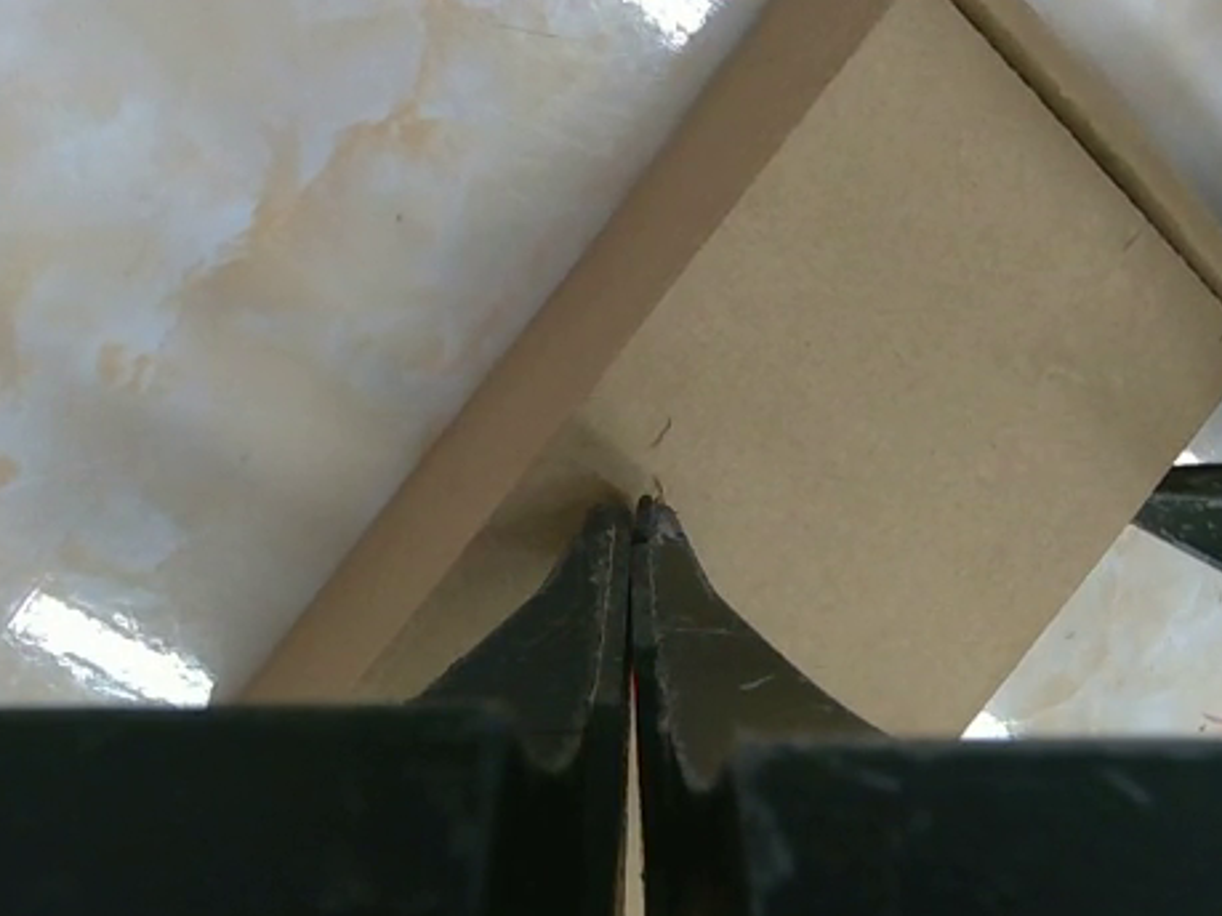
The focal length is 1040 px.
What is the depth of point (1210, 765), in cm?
3.3
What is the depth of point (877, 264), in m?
0.152
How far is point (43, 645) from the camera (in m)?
0.185
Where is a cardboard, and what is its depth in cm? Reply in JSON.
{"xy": [906, 323], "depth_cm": 15.5}
